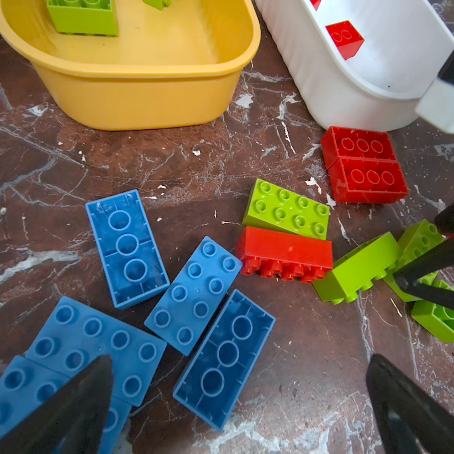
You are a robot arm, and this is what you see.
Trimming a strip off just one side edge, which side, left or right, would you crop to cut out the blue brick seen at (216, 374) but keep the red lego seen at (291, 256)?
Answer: Left.
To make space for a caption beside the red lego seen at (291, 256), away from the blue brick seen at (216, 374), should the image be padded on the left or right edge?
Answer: Right.
